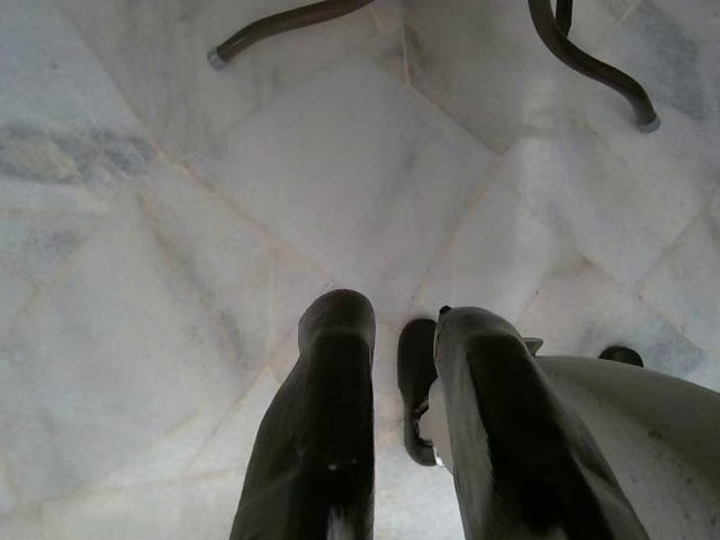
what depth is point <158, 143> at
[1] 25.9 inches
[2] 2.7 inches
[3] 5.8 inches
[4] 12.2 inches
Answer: 1
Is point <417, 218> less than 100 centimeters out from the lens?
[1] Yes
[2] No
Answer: 1
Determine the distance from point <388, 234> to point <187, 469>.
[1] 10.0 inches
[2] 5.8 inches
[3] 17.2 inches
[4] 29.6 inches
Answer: 3
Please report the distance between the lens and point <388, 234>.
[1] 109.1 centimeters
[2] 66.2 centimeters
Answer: 2
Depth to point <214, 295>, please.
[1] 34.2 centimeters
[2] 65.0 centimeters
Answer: 2
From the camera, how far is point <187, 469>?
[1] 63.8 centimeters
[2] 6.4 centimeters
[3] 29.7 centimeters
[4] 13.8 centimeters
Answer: 1
